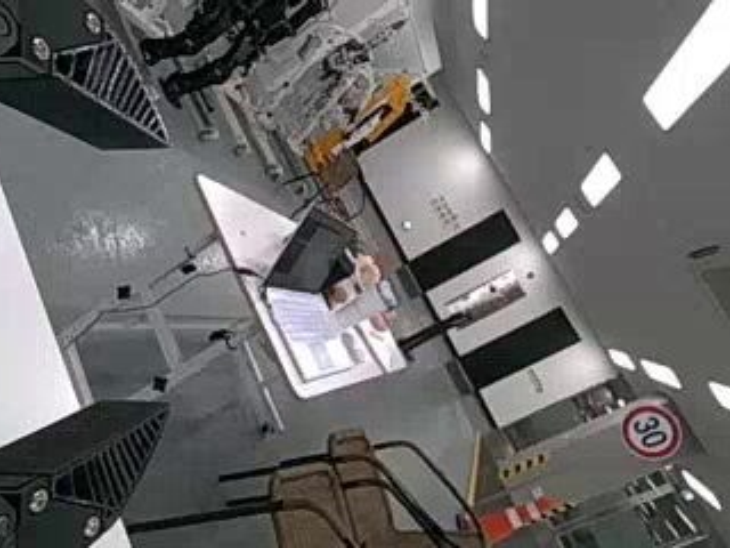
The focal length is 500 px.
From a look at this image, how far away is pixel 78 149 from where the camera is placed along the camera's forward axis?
205.7 cm

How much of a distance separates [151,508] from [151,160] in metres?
1.802

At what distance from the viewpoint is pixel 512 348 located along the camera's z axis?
877.0 centimetres

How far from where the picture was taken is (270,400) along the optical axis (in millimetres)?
2263

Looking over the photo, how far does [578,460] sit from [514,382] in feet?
6.437

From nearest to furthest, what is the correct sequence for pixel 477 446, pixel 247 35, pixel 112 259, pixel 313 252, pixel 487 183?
1. pixel 313 252
2. pixel 112 259
3. pixel 247 35
4. pixel 477 446
5. pixel 487 183

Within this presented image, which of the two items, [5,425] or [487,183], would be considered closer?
[5,425]

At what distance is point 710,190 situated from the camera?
10.937 feet

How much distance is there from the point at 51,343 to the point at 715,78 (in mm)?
3166

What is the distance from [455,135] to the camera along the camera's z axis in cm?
810.4

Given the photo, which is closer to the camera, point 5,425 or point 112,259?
point 5,425

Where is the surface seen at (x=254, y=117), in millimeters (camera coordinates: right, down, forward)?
(-1064, -1503, 4712)

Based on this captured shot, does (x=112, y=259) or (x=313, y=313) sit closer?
(x=313, y=313)

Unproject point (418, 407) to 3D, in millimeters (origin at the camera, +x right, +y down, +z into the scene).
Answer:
(555, 1392, 5188)

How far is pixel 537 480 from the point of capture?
23.386 feet

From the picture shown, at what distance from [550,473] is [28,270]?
7.791m

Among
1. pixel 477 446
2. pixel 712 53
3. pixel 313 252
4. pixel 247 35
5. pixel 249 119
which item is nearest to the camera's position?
pixel 313 252

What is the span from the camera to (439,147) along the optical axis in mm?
8149

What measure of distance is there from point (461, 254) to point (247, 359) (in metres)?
6.632

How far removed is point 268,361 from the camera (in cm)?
250.2

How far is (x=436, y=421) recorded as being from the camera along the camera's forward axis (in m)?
5.680

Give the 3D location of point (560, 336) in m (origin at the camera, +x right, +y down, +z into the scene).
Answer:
(3.364, 1.087, 8.682)

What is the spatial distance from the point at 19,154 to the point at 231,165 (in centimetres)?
198.4
